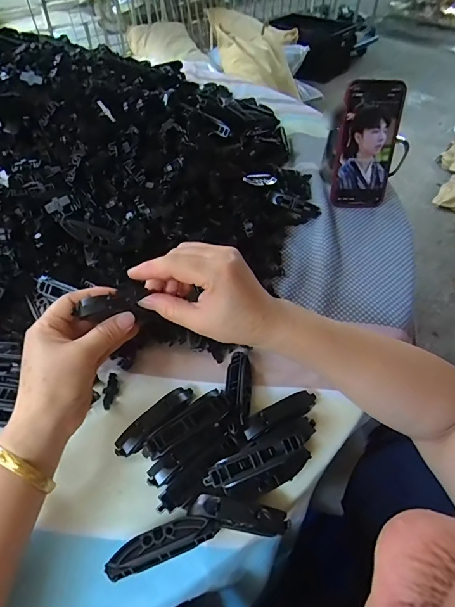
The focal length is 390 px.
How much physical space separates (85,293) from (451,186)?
248.9cm

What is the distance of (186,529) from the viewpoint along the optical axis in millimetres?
281

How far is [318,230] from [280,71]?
6.686 ft

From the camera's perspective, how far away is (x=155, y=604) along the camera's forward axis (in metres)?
0.272

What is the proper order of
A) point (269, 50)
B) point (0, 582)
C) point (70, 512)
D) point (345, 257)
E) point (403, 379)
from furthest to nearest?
point (269, 50)
point (345, 257)
point (403, 379)
point (70, 512)
point (0, 582)

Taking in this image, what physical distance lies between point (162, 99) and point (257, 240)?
22.2 cm

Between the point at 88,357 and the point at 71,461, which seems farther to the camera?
the point at 71,461

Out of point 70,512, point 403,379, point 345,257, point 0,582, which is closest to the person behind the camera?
point 0,582

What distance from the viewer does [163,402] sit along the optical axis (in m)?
0.344

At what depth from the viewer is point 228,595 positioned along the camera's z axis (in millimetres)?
409

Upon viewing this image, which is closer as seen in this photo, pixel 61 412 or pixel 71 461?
pixel 61 412

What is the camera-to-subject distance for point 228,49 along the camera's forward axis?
85.29 inches

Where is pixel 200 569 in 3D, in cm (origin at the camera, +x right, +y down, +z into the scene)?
(-1.9, 19.2, 28.0)

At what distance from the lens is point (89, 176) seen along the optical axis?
1.375 ft

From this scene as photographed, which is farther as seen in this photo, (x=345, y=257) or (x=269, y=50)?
(x=269, y=50)

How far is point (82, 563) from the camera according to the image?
278mm

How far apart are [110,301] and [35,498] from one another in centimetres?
14.6

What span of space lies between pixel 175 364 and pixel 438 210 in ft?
6.877

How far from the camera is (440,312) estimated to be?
1.529 m

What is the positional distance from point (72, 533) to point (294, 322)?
0.763ft

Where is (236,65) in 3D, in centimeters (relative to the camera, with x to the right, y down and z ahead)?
(5.2, -133.8, 218.5)

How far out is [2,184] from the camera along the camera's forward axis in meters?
0.415

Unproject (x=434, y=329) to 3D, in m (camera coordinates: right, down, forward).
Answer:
(0.783, 0.100, 1.472)
